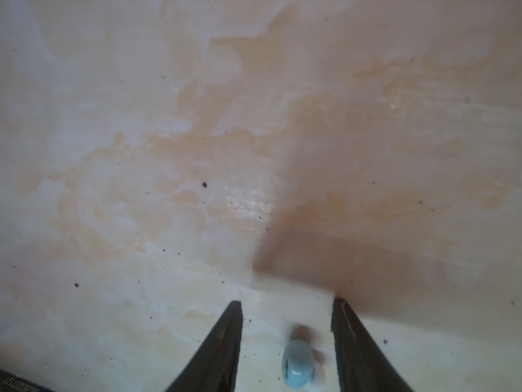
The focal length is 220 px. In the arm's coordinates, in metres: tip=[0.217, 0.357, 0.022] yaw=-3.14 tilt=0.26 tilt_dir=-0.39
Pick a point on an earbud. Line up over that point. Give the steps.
Earbud: at (298, 366)
Spot straight below the gripper: (291, 297)
Error right in the picture: about 0.007 m
Error up in the picture: about -0.026 m
Picture right, in the arm's axes = (cos(yaw), sin(yaw)) = (cos(-3.14), sin(-3.14)) = (-1.000, -0.002)
Picture up, in the arm's axes = (-sin(yaw), cos(yaw)) = (0.002, -1.000)
Move = error right * picture right + error up * picture up = 0.007 * (-1.000, -0.002) + (-0.026) * (0.002, -1.000) = (-0.007, 0.026) m
Goal = tip + move = (0.217, 0.357) + (-0.007, 0.026) = (0.210, 0.383) m
Length of the move = sqrt((-0.007)^2 + 0.026^2) = 0.027 m
Lined up before the move (within 0.02 m)? 0.027 >= 0.02, so no
